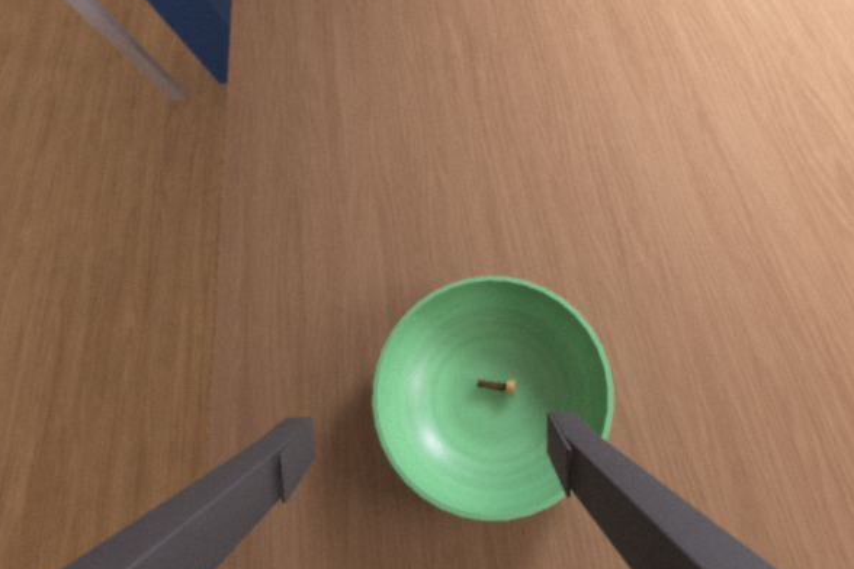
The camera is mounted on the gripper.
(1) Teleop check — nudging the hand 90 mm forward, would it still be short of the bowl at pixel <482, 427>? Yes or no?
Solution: yes
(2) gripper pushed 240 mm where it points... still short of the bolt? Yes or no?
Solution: no
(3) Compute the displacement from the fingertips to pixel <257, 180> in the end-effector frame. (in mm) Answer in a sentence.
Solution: In the end effector's own frame, reaching pixel <257, 180> takes a move of 172 mm to the left, 122 mm up and 273 mm forward.
